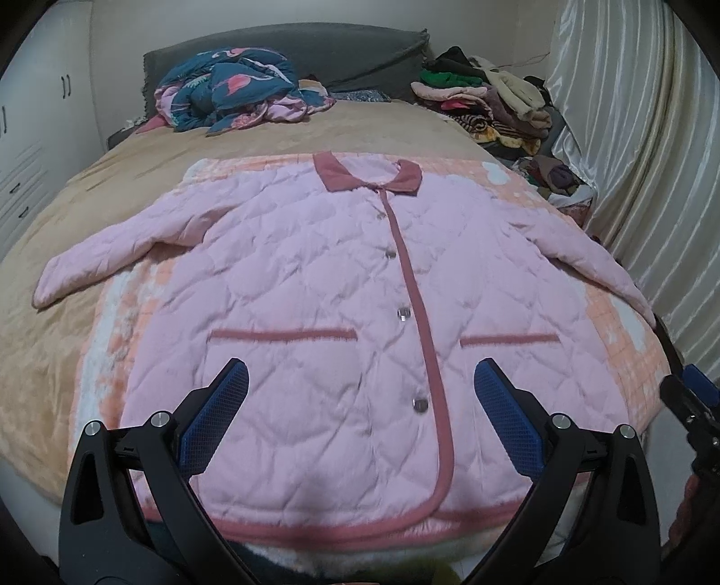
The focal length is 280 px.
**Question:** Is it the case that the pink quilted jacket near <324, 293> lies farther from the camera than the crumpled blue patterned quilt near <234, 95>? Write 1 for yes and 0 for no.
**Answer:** 0

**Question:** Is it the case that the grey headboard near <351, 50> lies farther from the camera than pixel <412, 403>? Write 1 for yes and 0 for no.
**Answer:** 1

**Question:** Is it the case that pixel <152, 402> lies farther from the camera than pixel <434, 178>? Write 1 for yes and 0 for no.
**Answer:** 0

